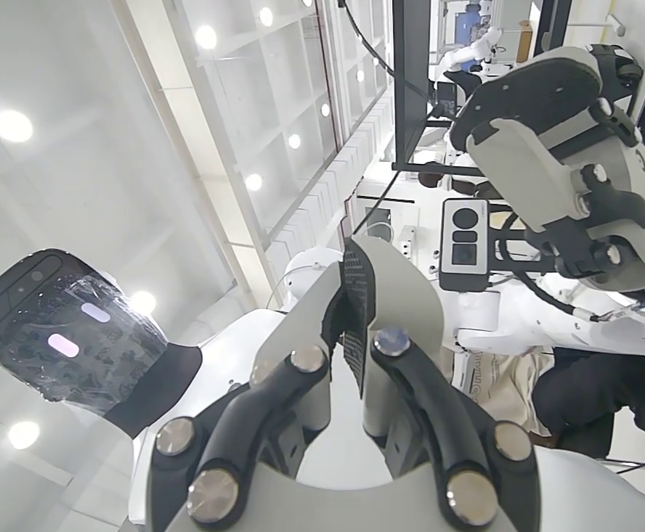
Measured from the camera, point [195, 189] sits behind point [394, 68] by 2.24 metres.
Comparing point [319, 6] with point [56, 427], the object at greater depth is point [319, 6].
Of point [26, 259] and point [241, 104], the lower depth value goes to point [26, 259].
